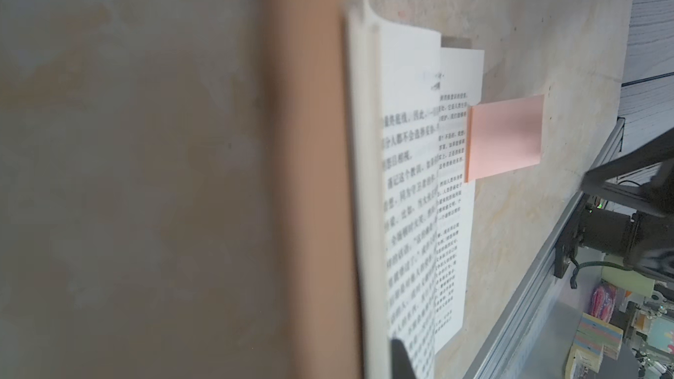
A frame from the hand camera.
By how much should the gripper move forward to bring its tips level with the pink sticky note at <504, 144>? Looks like 14 cm.
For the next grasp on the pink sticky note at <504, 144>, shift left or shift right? Right, I think.
